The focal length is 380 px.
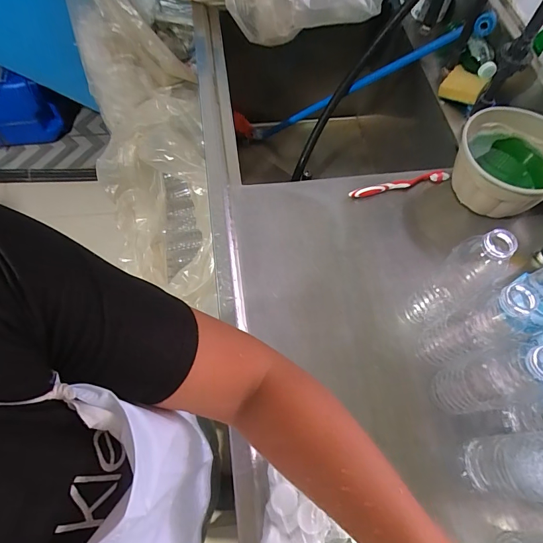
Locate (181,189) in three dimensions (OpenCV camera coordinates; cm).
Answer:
(-29.7, -27.3, 124.1)

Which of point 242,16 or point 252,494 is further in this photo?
point 242,16

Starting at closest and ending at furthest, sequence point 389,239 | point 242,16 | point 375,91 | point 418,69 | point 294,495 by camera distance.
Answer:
1. point 294,495
2. point 389,239
3. point 242,16
4. point 418,69
5. point 375,91

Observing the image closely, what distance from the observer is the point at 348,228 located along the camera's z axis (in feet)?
2.15

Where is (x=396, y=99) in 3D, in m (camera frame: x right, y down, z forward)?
(0.364, -0.498, 1.087)

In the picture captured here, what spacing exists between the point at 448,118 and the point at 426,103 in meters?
0.37

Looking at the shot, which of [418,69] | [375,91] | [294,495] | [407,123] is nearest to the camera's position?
[294,495]

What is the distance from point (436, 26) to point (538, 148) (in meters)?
0.46

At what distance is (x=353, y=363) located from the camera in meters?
0.57

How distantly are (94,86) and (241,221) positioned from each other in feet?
3.03

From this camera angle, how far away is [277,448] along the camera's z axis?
0.972 feet

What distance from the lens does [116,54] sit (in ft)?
3.51

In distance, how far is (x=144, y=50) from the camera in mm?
1105

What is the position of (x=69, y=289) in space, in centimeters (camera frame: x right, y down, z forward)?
(-11.1, 1.0, 20.6)

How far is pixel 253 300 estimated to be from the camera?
23.15 inches

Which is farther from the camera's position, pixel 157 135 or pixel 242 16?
pixel 157 135

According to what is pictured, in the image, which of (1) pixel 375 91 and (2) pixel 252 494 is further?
(1) pixel 375 91

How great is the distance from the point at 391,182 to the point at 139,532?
0.61 meters

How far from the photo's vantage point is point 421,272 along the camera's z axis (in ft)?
1.83

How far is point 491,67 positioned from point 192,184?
29.03 inches

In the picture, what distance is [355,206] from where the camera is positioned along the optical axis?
2.178ft

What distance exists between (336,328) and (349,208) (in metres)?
0.22

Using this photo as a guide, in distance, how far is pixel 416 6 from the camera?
2.803ft
